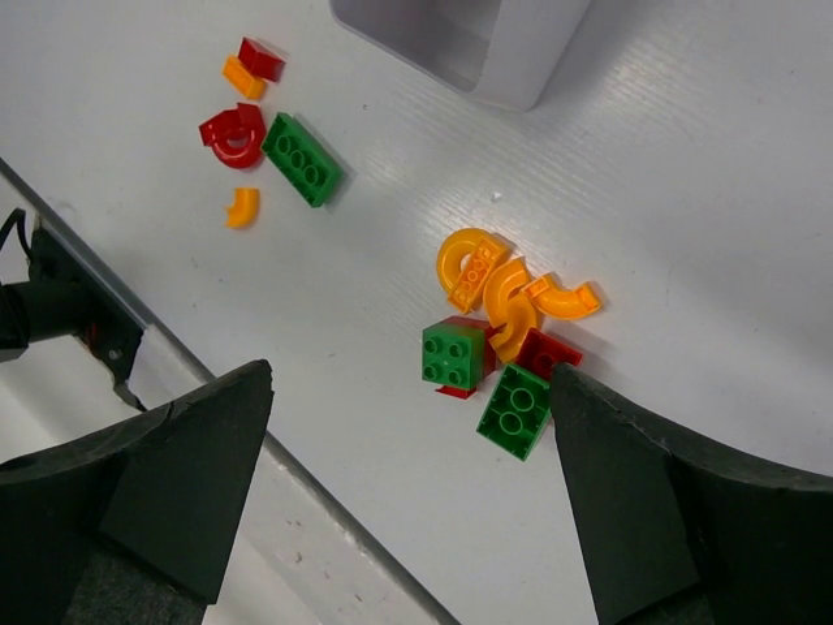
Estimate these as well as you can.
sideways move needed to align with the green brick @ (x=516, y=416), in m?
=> About 0.054 m right, I think.
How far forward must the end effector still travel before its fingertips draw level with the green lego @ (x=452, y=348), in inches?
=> I'd say 3.5 in.
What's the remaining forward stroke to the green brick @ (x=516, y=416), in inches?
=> Estimated 2.1 in.
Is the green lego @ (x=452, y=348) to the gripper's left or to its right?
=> I'm going with right.
